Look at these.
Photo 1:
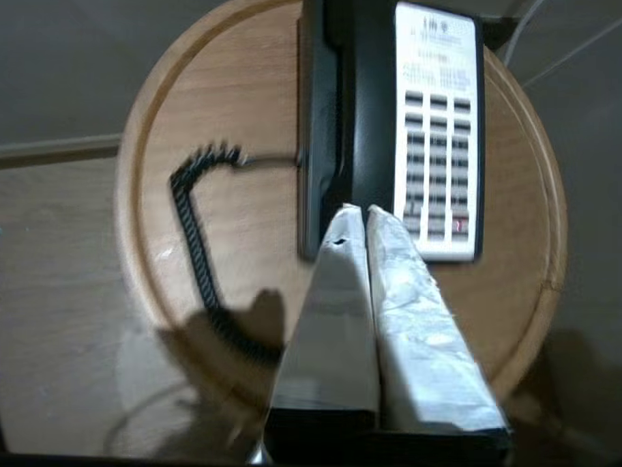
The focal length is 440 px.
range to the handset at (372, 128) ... 12.0 in
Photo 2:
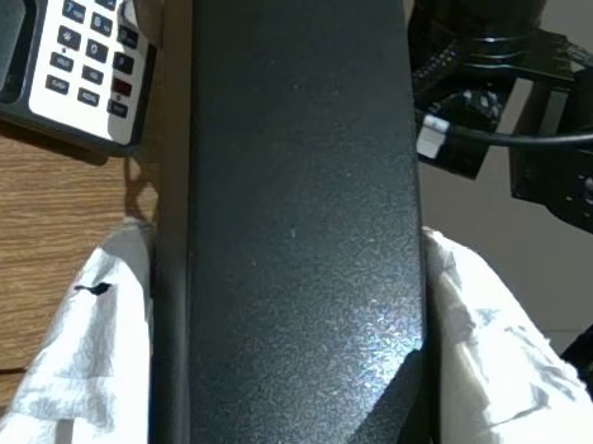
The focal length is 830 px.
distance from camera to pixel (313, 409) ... 3.8 in
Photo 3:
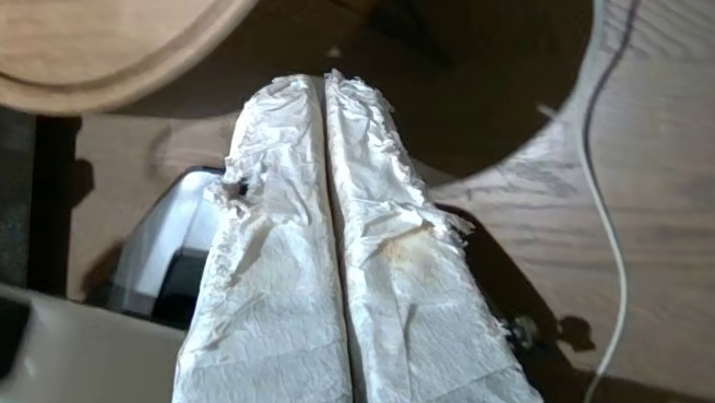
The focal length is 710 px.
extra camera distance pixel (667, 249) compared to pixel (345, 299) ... 32.4 in
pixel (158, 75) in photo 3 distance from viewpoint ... 15.9 in
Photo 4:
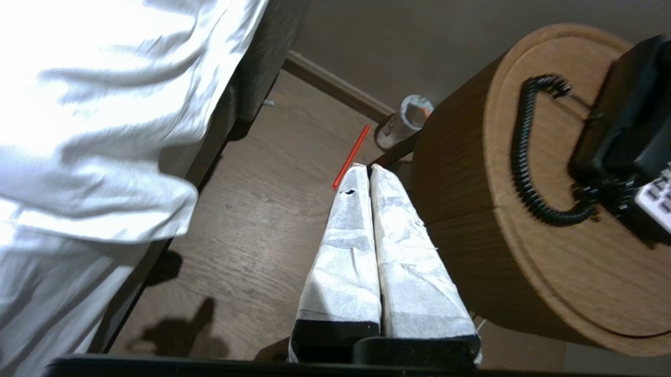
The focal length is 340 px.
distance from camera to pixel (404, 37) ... 28.6 in
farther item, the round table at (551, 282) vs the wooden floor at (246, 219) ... the wooden floor
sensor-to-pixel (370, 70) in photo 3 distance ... 39.5 in
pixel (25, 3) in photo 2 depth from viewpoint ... 16.9 in
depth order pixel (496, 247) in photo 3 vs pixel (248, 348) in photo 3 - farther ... pixel (496, 247) in photo 3
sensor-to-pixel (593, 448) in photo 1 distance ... 39.4 in
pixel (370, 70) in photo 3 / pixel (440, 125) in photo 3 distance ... 5.0 in
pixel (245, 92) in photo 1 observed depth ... 14.5 in
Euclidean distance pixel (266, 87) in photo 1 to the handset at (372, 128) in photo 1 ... 4.6 in
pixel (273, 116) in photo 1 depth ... 14.6 in
